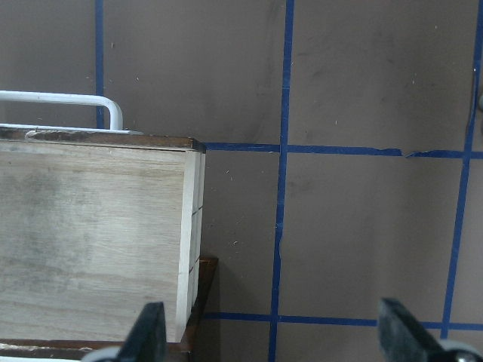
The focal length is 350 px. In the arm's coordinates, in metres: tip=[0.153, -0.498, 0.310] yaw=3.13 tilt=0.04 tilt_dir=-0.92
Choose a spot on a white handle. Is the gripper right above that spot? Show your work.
White handle: pixel (35, 97)
Where the gripper would land: (260, 208)
Offset right in the picture ~ -0.210 m
Offset up in the picture ~ 0.130 m
Picture right, in the arm's axes = (cos(yaw), sin(yaw)) = (cos(3.13), sin(3.13)) = (-1.000, 0.012)
Picture up, in the arm's axes = (-sin(yaw), cos(yaw)) = (-0.012, -1.000)
Move = offset right * picture right + offset up * picture up = -0.210 * (-1.000, 0.012) + 0.130 * (-0.012, -1.000) = (0.208, -0.133) m
Goal = tip + move = (0.153, -0.498) + (0.208, -0.133) = (0.361, -0.631) m
Distance to move = sqrt(0.208**2 + (-0.133)**2) = 0.247 m
Lined up (within 0.02 m)? 0.247 >= 0.02, so no
